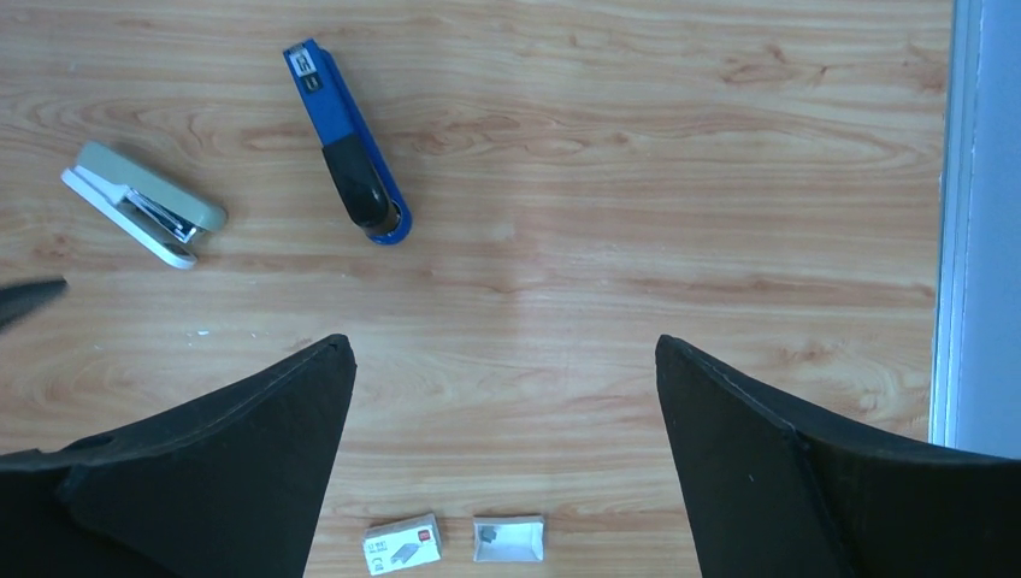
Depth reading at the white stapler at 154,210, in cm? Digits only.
36.7
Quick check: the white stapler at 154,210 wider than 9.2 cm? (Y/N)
N
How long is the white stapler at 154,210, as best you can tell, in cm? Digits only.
9.7
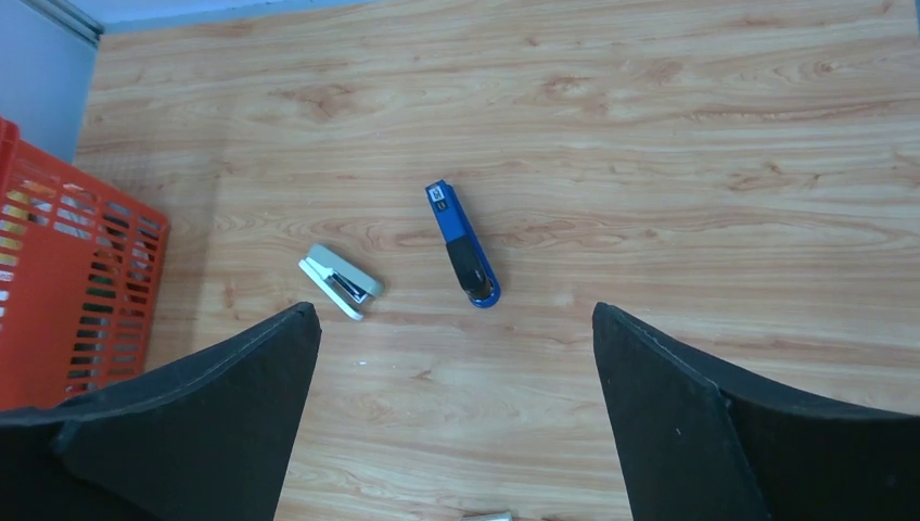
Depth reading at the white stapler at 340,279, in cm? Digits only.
54.9
